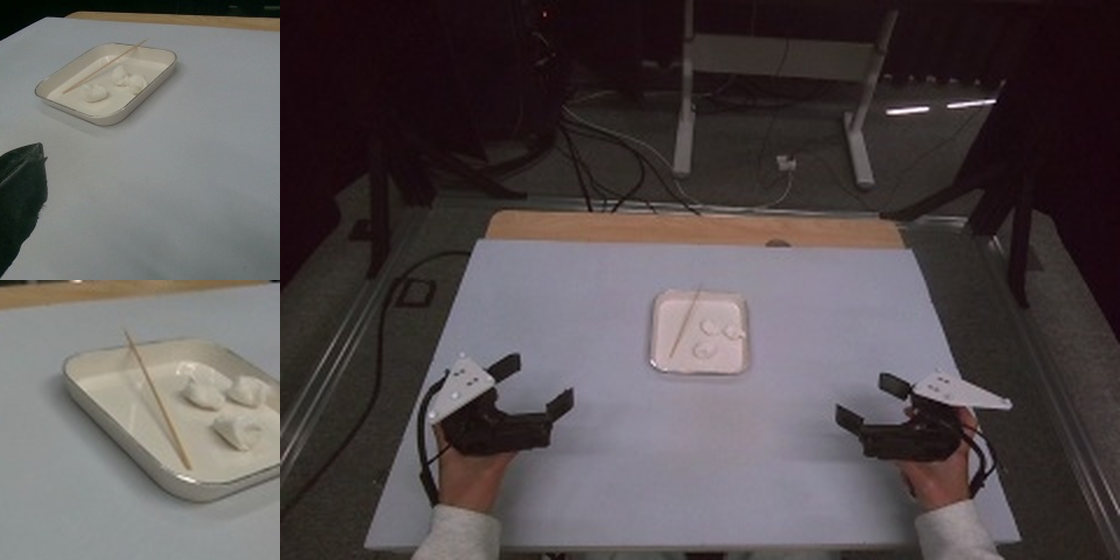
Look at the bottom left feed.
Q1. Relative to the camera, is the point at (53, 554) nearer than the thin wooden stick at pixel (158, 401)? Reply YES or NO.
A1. YES.

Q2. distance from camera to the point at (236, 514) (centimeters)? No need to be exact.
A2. 28

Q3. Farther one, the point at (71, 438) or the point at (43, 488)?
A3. point at (71, 438)

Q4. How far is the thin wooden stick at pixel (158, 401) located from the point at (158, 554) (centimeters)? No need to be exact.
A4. 14

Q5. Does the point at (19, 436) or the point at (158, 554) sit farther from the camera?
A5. point at (19, 436)

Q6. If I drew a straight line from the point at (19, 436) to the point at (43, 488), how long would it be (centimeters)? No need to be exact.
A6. 5

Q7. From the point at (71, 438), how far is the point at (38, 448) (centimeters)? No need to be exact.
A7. 2

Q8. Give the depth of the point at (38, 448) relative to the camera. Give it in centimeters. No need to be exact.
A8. 30

